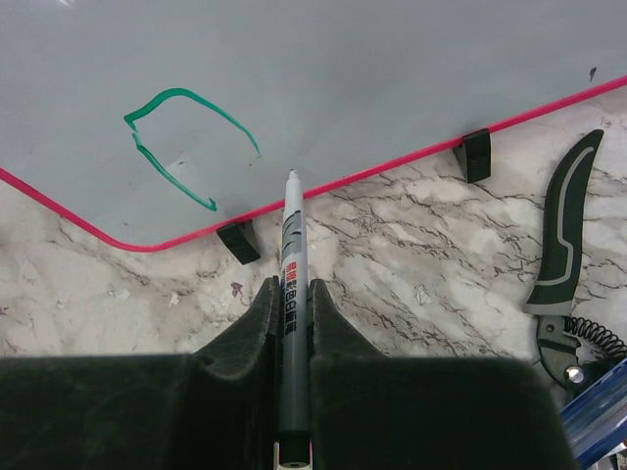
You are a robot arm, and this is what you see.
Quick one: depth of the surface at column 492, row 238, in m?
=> About 0.214 metres from the camera.
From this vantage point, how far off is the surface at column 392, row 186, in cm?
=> About 23.2 centimetres.
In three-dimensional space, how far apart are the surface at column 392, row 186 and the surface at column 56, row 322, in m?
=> Straight line: 0.258 metres.
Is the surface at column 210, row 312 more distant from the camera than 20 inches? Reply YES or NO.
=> NO
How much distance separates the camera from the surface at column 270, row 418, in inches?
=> Its depth is about 3.6 inches.
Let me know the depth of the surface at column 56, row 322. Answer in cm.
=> The surface at column 56, row 322 sits about 27.8 centimetres away.
